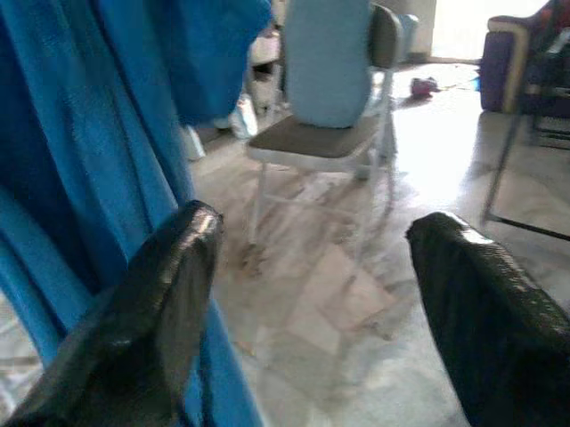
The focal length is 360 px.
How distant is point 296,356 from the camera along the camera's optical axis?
3.078 feet

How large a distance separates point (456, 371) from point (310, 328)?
3.147ft

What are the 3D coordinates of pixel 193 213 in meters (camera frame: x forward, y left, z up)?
(0.089, 0.023, 0.000)

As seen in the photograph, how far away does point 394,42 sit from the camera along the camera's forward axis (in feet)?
3.280

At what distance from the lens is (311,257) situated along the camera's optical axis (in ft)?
3.915

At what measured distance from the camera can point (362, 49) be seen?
1.014 metres

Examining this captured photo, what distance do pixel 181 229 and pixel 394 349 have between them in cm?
94.9

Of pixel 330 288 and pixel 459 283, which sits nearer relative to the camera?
pixel 459 283

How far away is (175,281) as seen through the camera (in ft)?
0.216

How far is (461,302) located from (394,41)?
108.4cm

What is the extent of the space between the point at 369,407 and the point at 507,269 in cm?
88.6

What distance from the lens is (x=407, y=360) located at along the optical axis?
0.885 m

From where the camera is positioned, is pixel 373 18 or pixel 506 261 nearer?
pixel 506 261

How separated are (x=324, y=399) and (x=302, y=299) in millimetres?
288

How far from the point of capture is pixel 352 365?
899 mm

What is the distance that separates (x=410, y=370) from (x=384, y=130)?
2.137 ft

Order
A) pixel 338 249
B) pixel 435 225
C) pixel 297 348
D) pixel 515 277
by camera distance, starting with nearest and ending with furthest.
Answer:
pixel 515 277 → pixel 435 225 → pixel 297 348 → pixel 338 249

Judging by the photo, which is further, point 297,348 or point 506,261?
point 297,348

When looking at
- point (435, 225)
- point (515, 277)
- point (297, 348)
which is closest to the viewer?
point (515, 277)

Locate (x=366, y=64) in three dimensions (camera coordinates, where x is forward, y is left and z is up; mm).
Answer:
(1024, -232, 421)

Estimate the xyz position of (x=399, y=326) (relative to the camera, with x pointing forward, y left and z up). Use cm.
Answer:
(95.5, -30.2, -30.5)

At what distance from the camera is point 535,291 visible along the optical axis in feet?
0.204

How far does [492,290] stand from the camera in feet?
0.210
